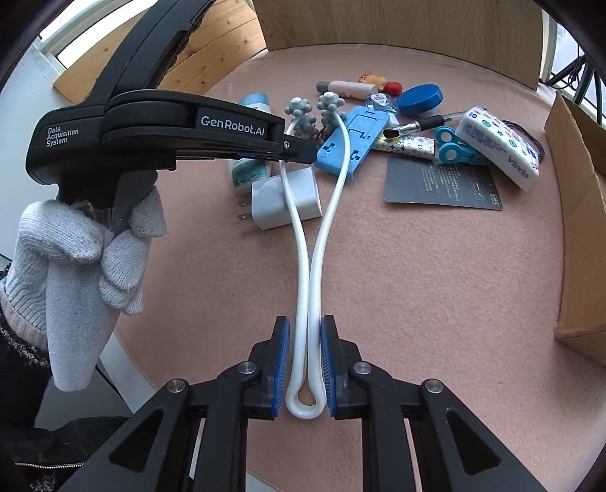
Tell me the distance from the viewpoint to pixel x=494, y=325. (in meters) 0.111 meters
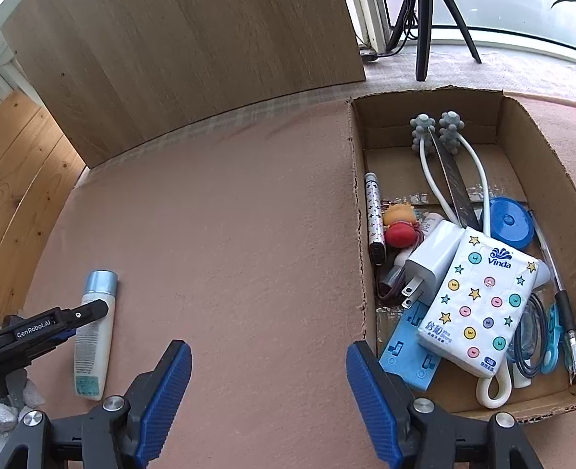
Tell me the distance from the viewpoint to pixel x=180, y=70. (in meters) 0.380 meters
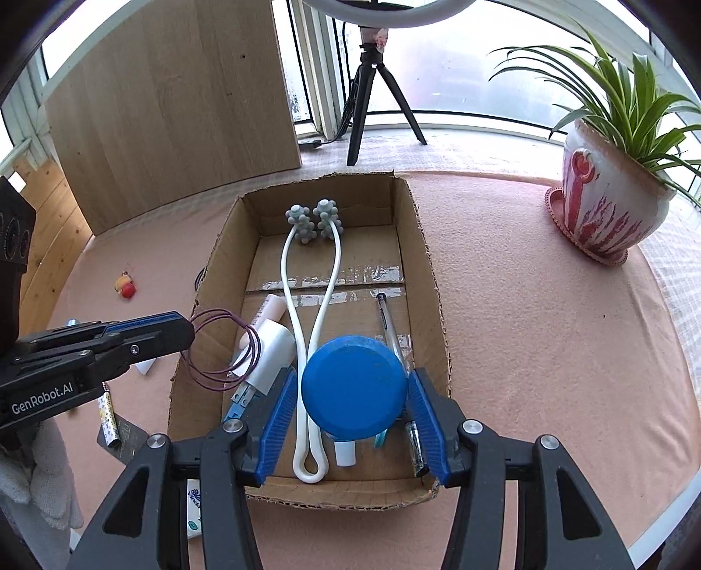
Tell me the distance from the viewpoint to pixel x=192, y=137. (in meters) 0.318 meters
